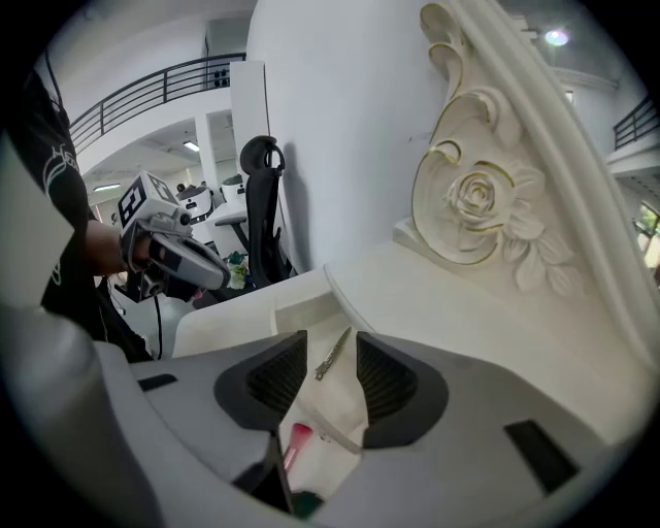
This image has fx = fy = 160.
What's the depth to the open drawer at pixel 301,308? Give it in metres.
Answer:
0.191 metres
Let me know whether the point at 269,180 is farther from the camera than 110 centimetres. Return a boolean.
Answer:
false
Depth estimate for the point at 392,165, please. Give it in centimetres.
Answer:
23.5 centimetres
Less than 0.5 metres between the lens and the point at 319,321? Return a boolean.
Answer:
true
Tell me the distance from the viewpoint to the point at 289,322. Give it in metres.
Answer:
0.188 metres
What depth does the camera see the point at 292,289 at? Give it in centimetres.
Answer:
30.6 centimetres
